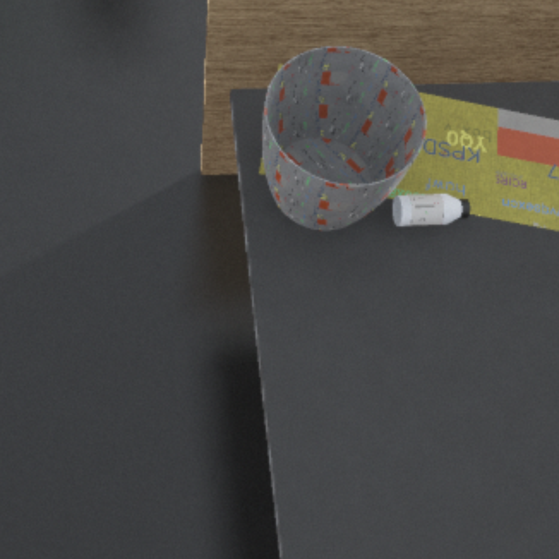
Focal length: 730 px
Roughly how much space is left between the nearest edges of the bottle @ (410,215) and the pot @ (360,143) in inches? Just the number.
0.9
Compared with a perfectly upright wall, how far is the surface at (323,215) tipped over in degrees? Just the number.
9
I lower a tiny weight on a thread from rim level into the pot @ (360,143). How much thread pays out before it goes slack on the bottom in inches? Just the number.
7.4
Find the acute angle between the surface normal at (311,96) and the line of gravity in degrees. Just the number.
82
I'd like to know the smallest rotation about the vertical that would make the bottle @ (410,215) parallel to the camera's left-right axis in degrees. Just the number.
6
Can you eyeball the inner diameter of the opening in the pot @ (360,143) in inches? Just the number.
8.3
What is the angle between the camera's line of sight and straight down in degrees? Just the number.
22
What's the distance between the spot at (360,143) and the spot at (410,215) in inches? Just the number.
5.7
